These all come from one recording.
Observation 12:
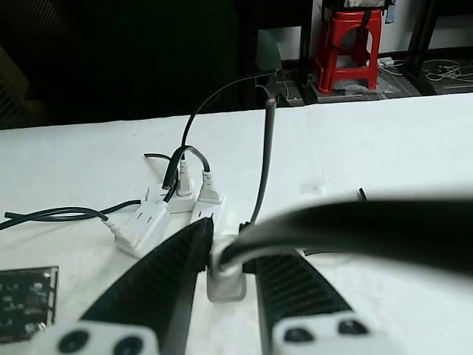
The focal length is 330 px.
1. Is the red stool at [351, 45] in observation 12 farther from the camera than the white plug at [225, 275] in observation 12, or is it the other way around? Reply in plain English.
Of the pair the red stool at [351, 45] in observation 12 and the white plug at [225, 275] in observation 12, the one farther out is the red stool.
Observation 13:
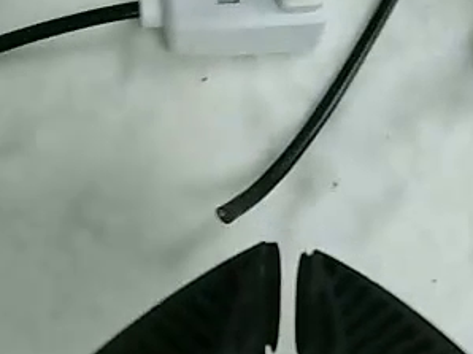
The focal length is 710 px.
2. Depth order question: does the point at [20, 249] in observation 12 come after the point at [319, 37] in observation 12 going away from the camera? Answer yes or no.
No
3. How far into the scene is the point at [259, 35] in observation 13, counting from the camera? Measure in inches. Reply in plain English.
The estimated depth of the point at [259, 35] in observation 13 from the camera is 8.9 inches.
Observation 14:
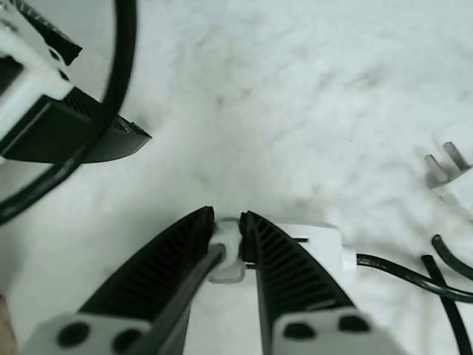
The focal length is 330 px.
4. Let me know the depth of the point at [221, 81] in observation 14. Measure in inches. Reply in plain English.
The distance from the camera to the point at [221, 81] in observation 14 is 7.4 inches.
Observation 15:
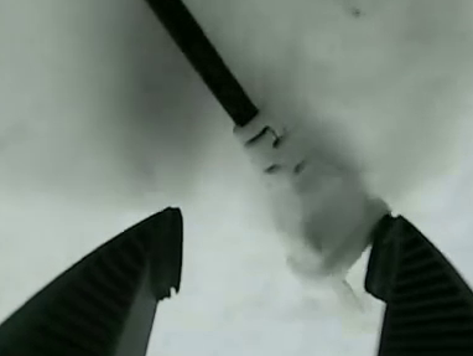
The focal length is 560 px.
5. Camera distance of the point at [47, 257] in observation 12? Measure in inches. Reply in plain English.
The photo places the point at [47, 257] in observation 12 at a depth of 12.3 inches.
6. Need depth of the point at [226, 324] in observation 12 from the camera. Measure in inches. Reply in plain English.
Measured from the camera, the point at [226, 324] in observation 12 is 10.0 inches away.
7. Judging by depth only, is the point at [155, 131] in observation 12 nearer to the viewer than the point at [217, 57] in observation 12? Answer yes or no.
Yes
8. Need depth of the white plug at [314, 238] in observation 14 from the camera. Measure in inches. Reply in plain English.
Along the camera's viewing axis, the white plug at [314, 238] in observation 14 is 6.1 inches out.
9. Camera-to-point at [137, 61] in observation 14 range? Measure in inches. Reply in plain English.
The point at [137, 61] in observation 14 sits 7.6 inches from the camera.
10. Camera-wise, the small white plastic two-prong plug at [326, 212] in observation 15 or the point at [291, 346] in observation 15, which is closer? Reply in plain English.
Comparing the small white plastic two-prong plug at [326, 212] in observation 15 with the point at [291, 346] in observation 15, the nearer to the camera is the small white plastic two-prong plug at [326, 212] in observation 15.
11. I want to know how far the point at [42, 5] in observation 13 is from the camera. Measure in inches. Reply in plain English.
The camera sees the point at [42, 5] in observation 13 at a depth of 9.7 inches.
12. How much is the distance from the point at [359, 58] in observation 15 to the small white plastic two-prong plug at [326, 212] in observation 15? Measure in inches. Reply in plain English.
The real-world distance between the point at [359, 58] in observation 15 and the small white plastic two-prong plug at [326, 212] in observation 15 is approximately 1.4 inches.
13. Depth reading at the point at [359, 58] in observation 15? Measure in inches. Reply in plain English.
The point at [359, 58] in observation 15 is at a depth of 4.6 inches.
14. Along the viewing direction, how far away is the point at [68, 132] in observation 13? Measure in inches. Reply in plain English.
From the lens, the point at [68, 132] in observation 13 is about 9.1 inches away.
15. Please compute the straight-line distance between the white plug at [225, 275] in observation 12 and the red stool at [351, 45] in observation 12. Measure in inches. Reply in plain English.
The actual distance between the white plug at [225, 275] in observation 12 and the red stool at [351, 45] in observation 12 is close to 63.3 inches.
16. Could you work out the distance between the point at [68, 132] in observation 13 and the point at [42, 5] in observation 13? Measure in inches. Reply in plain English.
The segment joining the point at [68, 132] in observation 13 and the point at [42, 5] in observation 13 has a length of 1.8 inches.
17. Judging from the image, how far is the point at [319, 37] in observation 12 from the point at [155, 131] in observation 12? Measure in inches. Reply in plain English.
A string stretched from the point at [319, 37] in observation 12 to the point at [155, 131] in observation 12 would measure 51.6 inches.
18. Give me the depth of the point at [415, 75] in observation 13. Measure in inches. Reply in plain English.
The point at [415, 75] in observation 13 lies at roughly 9.2 inches from the camera.
